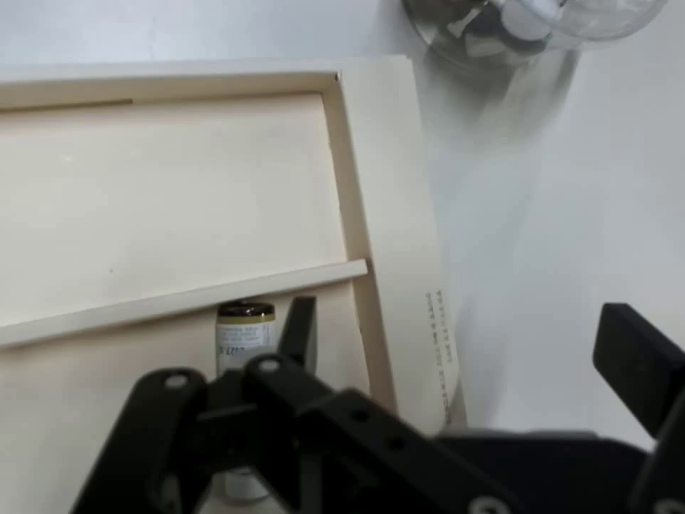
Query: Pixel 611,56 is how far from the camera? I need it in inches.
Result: 12.1 in
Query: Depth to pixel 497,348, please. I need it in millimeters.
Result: 279 mm
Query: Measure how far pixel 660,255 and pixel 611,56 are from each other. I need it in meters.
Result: 0.126 m
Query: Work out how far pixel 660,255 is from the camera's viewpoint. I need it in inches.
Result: 12.6 in
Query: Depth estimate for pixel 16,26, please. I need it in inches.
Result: 8.2 in
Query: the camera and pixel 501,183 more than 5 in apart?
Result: yes
